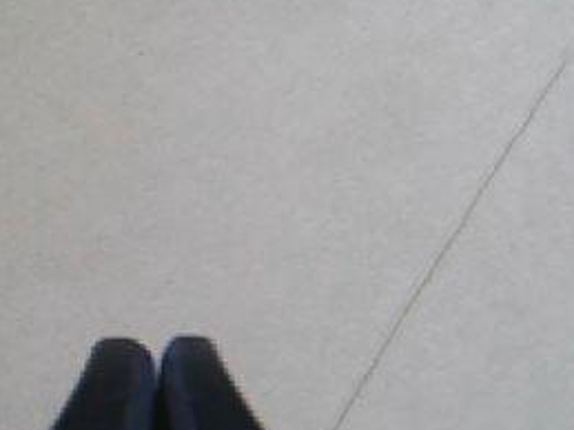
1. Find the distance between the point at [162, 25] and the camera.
approx. 32.1 centimeters
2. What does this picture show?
It shows a pair of dark gripper fingers in front of a plain pale surface with a thin diagonal line on it.
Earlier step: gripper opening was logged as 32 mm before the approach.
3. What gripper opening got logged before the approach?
The gripper opening was logged as 32 mm.
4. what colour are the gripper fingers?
Very dark, black or navy
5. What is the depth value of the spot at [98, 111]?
approx. 29.9 centimeters
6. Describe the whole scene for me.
The view is mostly a plain pale grey surface with a slightly grainy look. A thin dark line runs diagonally across the right side, from near the top right down to the bottom edge. Two dark gripper fingers sit side by side at the bottom left.
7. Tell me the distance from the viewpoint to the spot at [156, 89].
approx. 30.8 centimeters
